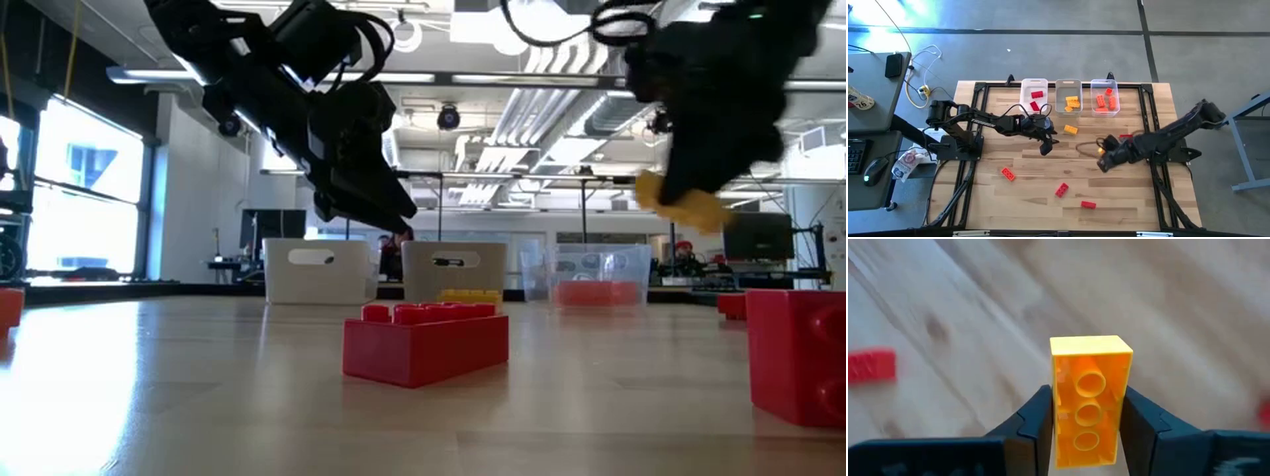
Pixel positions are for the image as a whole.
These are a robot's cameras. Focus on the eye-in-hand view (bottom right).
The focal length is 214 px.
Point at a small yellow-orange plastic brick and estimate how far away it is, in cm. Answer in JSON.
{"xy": [1088, 397], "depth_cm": 8.6}
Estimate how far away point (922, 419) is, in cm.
21.9
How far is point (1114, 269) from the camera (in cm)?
21.0
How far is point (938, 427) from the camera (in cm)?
21.6
